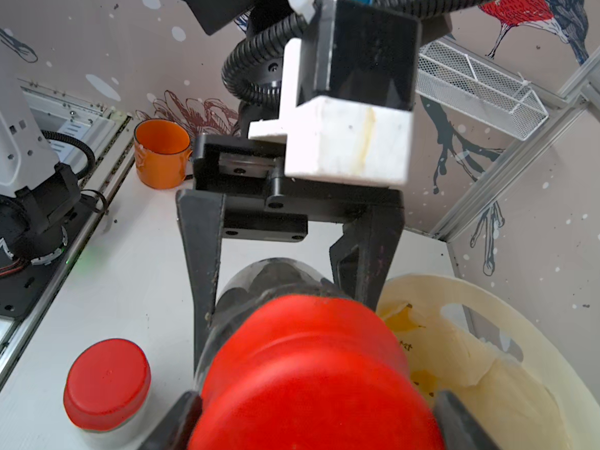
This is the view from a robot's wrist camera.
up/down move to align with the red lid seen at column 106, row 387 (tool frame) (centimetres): down by 18.1
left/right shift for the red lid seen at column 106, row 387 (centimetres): left by 18.9
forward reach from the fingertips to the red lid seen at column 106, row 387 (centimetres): 14.7
